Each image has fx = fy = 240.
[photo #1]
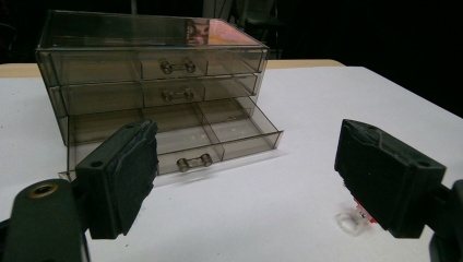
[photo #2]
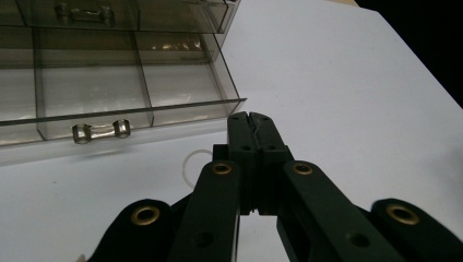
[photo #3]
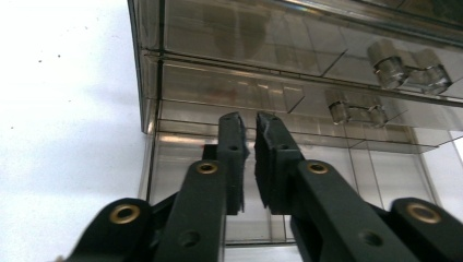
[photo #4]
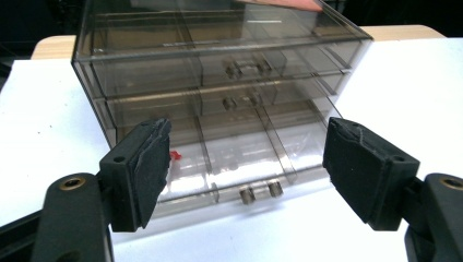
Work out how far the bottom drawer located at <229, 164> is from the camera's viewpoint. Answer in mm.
Approx. 229 millimetres
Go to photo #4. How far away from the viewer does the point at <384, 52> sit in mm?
Approx. 404 millimetres
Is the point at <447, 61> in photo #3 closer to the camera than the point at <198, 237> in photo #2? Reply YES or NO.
NO
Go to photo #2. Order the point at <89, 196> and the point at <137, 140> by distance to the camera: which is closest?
The point at <89, 196>
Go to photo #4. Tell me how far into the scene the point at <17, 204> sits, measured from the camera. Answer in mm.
Approx. 184 millimetres
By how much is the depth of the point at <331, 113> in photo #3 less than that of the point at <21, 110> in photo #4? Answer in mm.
108 millimetres
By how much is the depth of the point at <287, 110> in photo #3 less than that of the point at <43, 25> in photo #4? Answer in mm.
935 millimetres
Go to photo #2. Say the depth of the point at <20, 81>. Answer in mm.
Approx. 175 millimetres
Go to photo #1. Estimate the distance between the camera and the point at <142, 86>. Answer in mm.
Approx. 245 millimetres
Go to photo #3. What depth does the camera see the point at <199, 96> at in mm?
Approx. 119 millimetres
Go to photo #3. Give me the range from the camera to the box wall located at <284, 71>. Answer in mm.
Approx. 106 millimetres
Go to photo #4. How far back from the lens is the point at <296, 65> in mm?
Approx. 203 millimetres
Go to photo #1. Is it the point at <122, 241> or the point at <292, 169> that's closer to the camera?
The point at <122, 241>
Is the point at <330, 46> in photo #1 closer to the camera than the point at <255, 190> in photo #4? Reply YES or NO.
NO
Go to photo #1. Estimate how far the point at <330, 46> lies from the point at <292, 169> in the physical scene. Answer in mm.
Approx. 1245 millimetres
